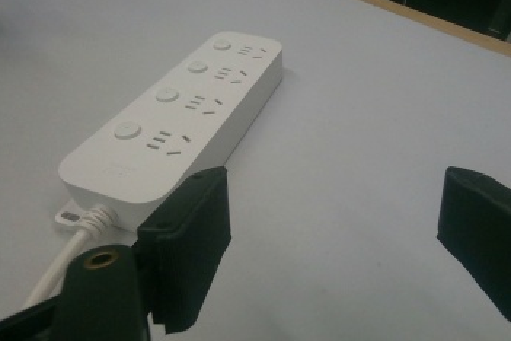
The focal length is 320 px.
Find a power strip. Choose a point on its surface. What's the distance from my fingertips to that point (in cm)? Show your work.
Where the fingertips would meet: at (324, 184), depth ≈ 11.2 cm
Power strip: at (172, 137), depth ≈ 19.7 cm
Forward = object depth - fingertip depth = 19.7 - 11.2 = 8.5 cm
Right of the fingertips ≈ -8.8 cm
Down from the fingertips ≈ -2.4 cm
Total distance = sqrt(forward^2 + right^2 + down^2) = sqrt(8.5^2 + (-8.8)^2 + (-2.4)^2) = 12.5 cm
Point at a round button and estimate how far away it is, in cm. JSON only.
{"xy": [127, 130], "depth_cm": 19.5}
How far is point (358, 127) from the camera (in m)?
0.271
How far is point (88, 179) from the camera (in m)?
0.169
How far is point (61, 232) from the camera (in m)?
0.180
